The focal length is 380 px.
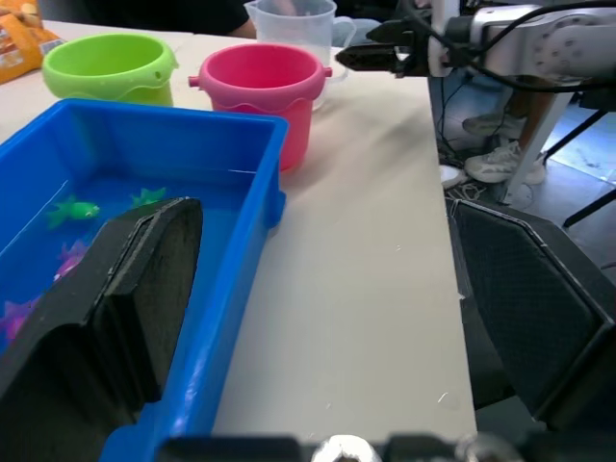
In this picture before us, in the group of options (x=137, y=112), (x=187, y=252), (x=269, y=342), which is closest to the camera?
(x=187, y=252)

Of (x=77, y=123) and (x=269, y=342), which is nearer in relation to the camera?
(x=269, y=342)

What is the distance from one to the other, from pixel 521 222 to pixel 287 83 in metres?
0.34

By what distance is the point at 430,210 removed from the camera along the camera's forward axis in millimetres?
345

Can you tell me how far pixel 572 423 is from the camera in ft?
0.20

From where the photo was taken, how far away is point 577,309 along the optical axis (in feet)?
0.20

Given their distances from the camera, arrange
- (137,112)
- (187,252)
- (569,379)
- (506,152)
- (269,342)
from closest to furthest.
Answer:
(569,379), (187,252), (269,342), (137,112), (506,152)

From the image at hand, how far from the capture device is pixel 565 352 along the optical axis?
62 mm

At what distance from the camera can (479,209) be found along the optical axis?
8.8 cm

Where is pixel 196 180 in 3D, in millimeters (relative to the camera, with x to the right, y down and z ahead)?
(-96, -44, 333)

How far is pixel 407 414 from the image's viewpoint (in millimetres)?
213

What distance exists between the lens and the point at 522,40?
31.9 cm

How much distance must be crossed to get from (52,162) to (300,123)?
206 mm

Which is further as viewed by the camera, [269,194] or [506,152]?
[506,152]

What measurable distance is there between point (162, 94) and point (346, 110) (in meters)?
0.22

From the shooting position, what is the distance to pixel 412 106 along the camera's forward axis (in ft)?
1.55

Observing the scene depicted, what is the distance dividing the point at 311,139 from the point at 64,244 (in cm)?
25.7

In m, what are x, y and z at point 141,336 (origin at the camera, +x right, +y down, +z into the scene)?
(-0.027, 0.018, 0.062)

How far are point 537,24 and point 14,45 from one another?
0.60m

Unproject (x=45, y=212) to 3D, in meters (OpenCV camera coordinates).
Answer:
(-0.205, -0.014, 0.294)

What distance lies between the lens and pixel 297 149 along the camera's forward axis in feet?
1.19

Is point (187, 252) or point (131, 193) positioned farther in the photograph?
point (131, 193)

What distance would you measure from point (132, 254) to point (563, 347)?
0.244ft
